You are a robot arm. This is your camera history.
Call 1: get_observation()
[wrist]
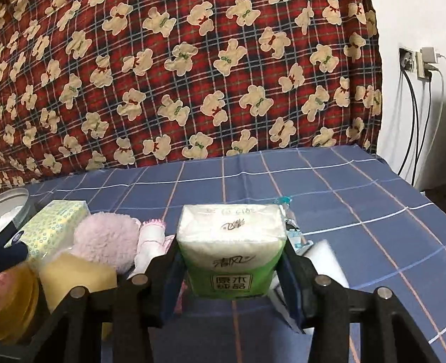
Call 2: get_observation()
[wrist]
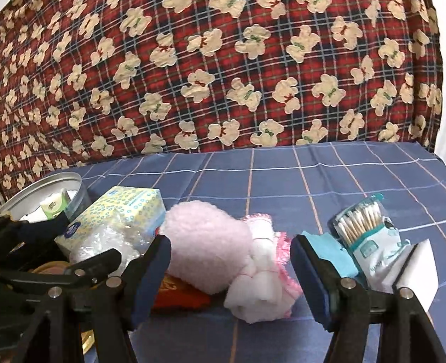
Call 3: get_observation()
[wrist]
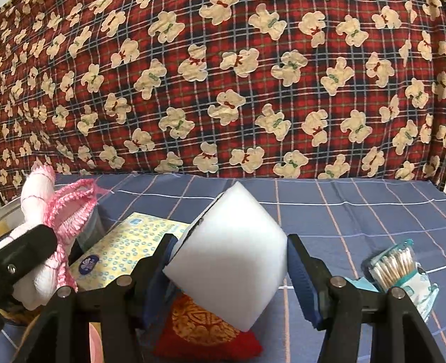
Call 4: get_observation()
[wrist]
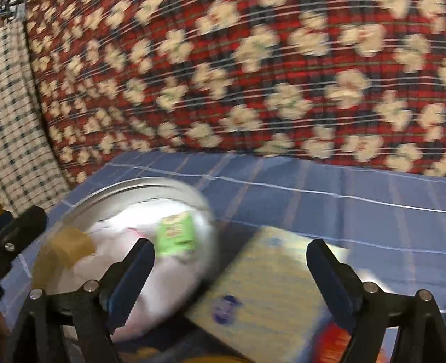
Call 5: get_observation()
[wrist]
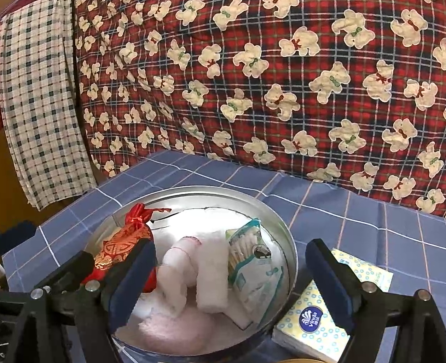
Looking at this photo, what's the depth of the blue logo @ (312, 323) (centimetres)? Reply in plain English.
The range from the camera to the blue logo @ (312, 323) is 15.7 cm.
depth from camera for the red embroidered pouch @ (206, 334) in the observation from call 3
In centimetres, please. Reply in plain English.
The red embroidered pouch @ (206, 334) in the observation from call 3 sits 13.5 cm from the camera.
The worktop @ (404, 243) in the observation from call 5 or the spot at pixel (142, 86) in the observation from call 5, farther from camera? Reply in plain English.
Ranking the worktop @ (404, 243) in the observation from call 5 and the spot at pixel (142, 86) in the observation from call 5 by depth, the farther comes out as the spot at pixel (142, 86) in the observation from call 5.
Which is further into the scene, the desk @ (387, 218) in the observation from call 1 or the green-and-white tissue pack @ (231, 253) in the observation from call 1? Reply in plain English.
Comparing how far the desk @ (387, 218) in the observation from call 1 and the green-and-white tissue pack @ (231, 253) in the observation from call 1 are from the camera, the farther is the desk.
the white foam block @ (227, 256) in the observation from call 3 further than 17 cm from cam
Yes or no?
No
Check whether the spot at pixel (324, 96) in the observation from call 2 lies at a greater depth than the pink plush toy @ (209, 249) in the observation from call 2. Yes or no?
Yes
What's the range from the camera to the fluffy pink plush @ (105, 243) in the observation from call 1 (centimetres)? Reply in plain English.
The range from the camera to the fluffy pink plush @ (105, 243) in the observation from call 1 is 16.6 cm.
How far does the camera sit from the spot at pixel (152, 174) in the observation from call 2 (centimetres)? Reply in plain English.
The range from the camera to the spot at pixel (152, 174) in the observation from call 2 is 43.8 cm.
